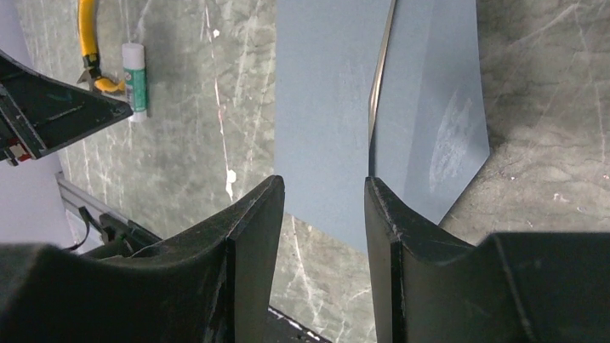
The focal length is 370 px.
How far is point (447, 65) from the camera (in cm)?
19.1
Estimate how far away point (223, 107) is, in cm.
31.9
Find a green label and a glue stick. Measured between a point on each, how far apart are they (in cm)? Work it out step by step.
Green label: pixel (134, 77), depth ≈ 37.7 cm
Glue stick: pixel (132, 49), depth ≈ 36.8 cm
Difference across the image ≈ 2.6 cm
Depth difference = 37.7 - 36.8 = 0.9 cm
Straight-line distance = √(difference across the image² + depth difference²) = √(2.6² + 0.9²) = 2.8 cm
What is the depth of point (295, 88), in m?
0.260
